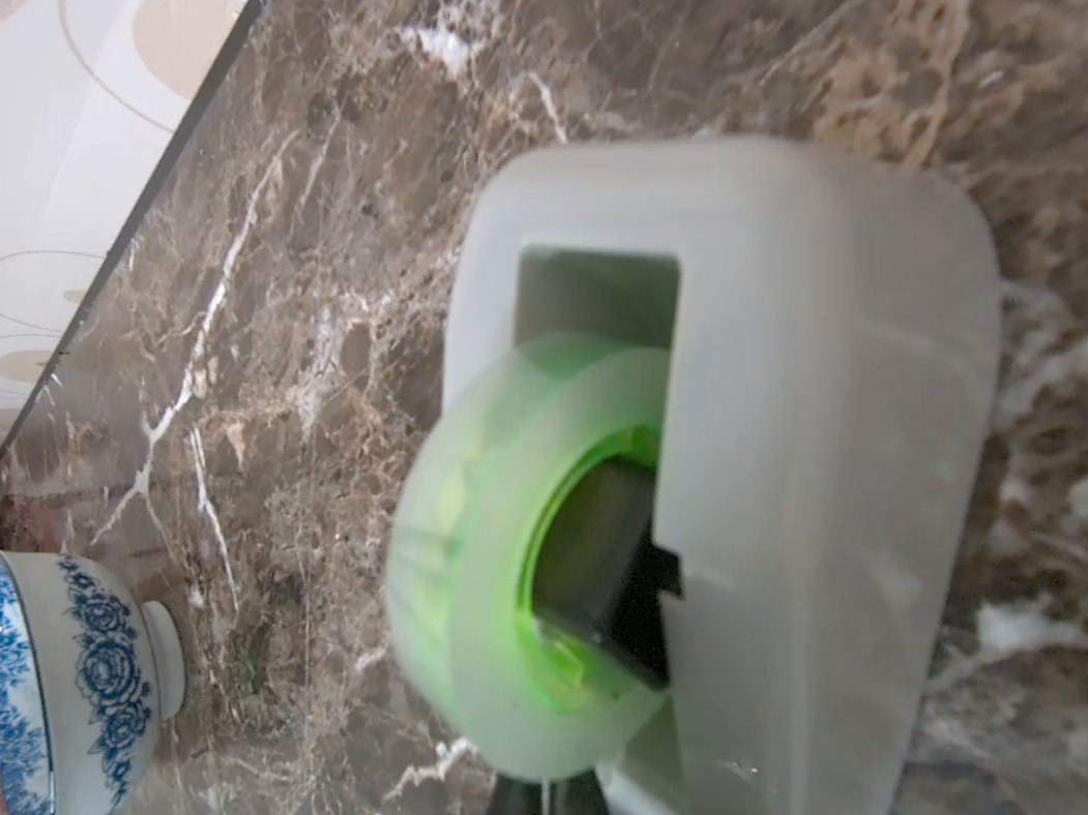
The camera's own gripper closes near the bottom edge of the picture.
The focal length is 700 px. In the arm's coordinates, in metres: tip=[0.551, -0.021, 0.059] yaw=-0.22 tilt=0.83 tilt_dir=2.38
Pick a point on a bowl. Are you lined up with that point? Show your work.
Bowl: at (81, 655)
Where the gripper would land if it went straight down: (707, 687)
Error right in the image ≈ -0.230 m
Error up in the image ≈ -0.049 m (measured parallel to the ground, though from here the point appears above the landing spot)
Image right, in the arm's axes = (cos(yaw), sin(yaw)) = (cos(-0.22), sin(-0.22)) = (0.976, -0.218)
Image up, in the arm's axes = (-sin(yaw), cos(yaw)) = (0.218, 0.976)
Move = error right × image right + error up × image up = -0.230 × (0.976, -0.218) + (-0.049) × (0.218, 0.976) = (-0.235, 0.002) m
Target = tip + move = (0.551, -0.021) + (-0.235, 0.002) = (0.316, -0.019) m
Length of the move = √((-0.235)² + 0.002²) = 0.235 m
Lined up (within 0.02 m)? 0.235 ≥ 0.02, so no
